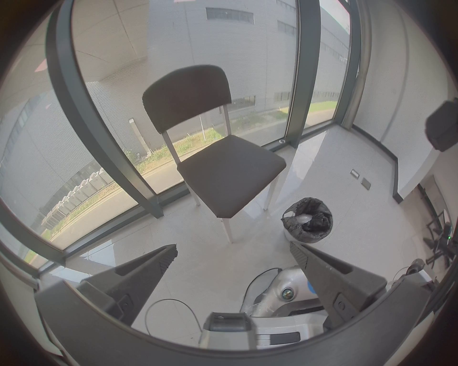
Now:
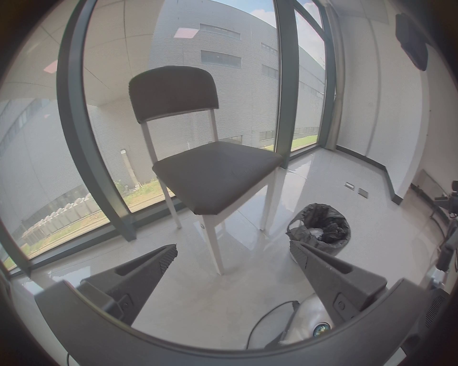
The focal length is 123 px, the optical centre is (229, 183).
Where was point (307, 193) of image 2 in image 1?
[311, 178]
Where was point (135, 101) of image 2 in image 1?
[152, 116]
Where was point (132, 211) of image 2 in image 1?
[156, 192]
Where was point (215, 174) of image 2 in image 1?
[229, 184]
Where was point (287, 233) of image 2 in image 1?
[281, 219]
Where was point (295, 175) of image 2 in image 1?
[303, 157]
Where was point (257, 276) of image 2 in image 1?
[257, 245]
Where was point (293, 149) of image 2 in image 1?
[306, 126]
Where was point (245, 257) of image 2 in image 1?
[249, 230]
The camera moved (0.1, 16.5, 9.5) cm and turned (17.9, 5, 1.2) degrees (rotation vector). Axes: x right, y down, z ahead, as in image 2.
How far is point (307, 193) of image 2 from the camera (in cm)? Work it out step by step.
In image 1: (311, 178)
Lens distortion: too large to triangulate
Depth by eye ~ 93.4 cm
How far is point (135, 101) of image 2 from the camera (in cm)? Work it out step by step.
In image 1: (152, 116)
Lens distortion: too large to triangulate
Depth by eye ~ 31.5 cm
